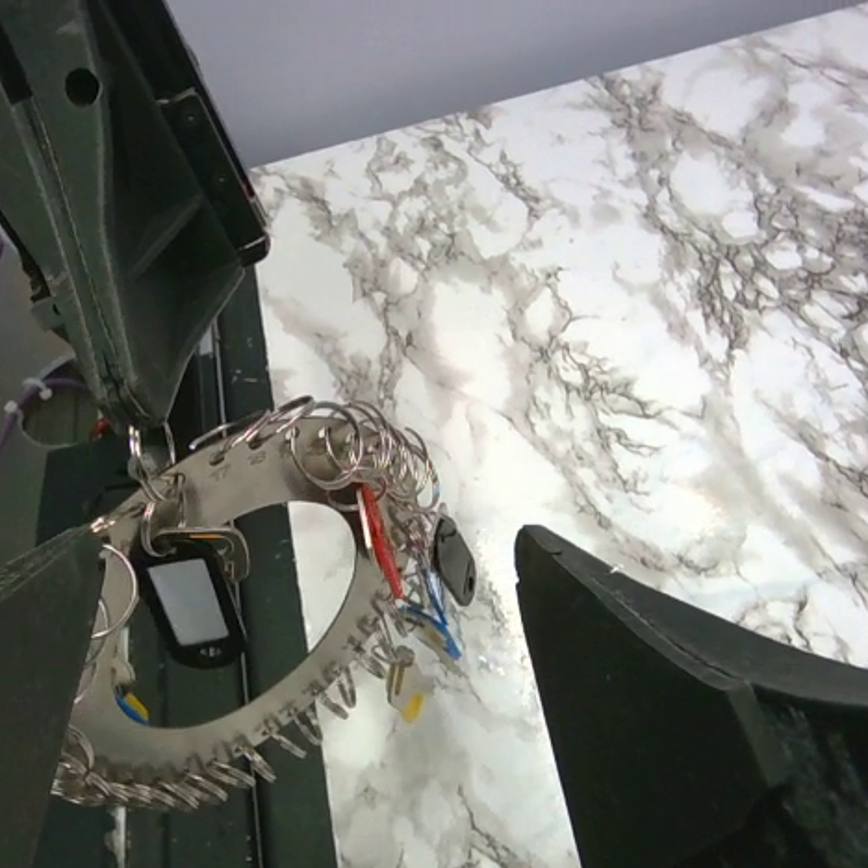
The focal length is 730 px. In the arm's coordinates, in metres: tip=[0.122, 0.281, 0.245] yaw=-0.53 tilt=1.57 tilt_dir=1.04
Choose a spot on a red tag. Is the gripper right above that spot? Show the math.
Red tag: pixel (375, 529)
Spot straight below the gripper: (411, 819)
Gap right in the image ≈ 0.012 m, after correcting for the viewing angle (in raw pixels, the point is left of the landing spot)
Gap up in the image ≈ 0.028 m
Image right, in the arm's axes = (cos(yaw), sin(yaw)) = (cos(-0.53), sin(-0.53)) = (0.863, -0.506)
Image up, in the arm's axes = (-sin(yaw), cos(yaw)) = (0.506, 0.863)
Move = gap right × image right + gap up × image up = 0.012 × (0.863, -0.506) + 0.028 × (0.506, 0.863) = (0.025, 0.018) m
Target = tip + move = (0.122, 0.281) + (0.025, 0.018) = (0.147, 0.299) m
Distance to move = √(0.025² + 0.018²) = 0.031 m
Lined up (within 0.02 m)? 0.031 ≥ 0.02, so no
